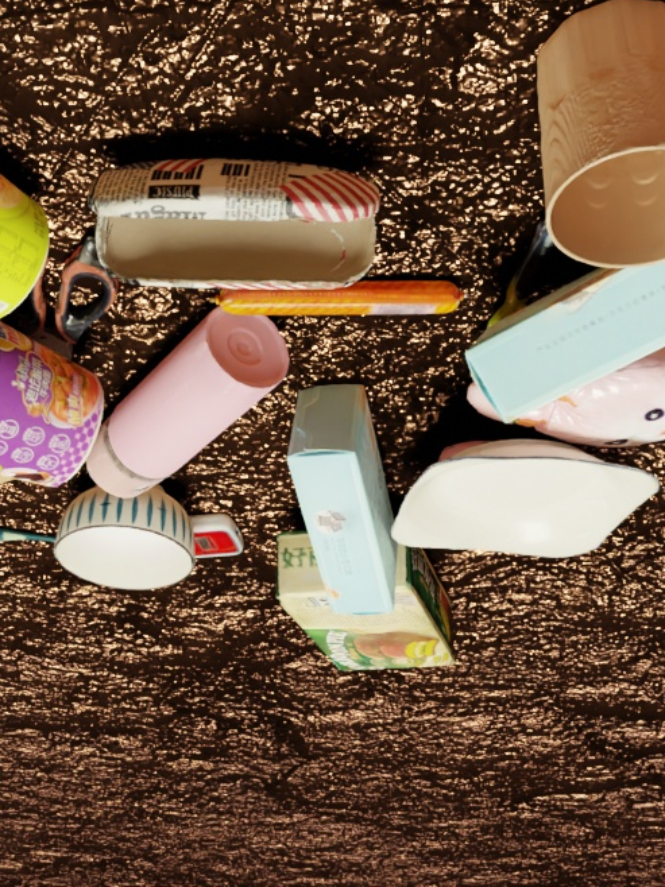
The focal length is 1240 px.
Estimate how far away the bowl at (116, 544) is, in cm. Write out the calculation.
Opposite edges: (53, 541), (193, 541)
True size across the view: about 11.6 cm
Size in pixels = 193 - 53 = 140 px
Depth = focal length * true size / size in pixels = 1240 * 11.6 / 140 = 102.7 cm
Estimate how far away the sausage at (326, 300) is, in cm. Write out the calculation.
Opposite edges: (218, 300), (461, 297)
True size across the view: about 15.5 cm
Size in pixels = sqrt((461 - 218)^2 + (300 - 297)^2) = 243 px
Depth = focal length * true size / size in pixels = 1240 * 15.5 / 243 = 79.1 cm
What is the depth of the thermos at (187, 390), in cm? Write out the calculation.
Opposite edges: (102, 490), (271, 320)
True size across the view: about 17.1 cm
Size in pixels = sqrt((271 - 102)^2 + (490 - 320)^2) = 240 px
Depth = focal length * true size / size in pixels = 1240 * 17.1 / 240 = 88.3 cm
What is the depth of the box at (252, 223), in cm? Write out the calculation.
Opposite edges: (89, 205), (380, 205)
True size across the view: about 16.3 cm
Size in pixels = 380 - 89 = 291 px
Depth = focal length * true size / size in pixels = 1240 * 16.3 / 291 = 69.5 cm
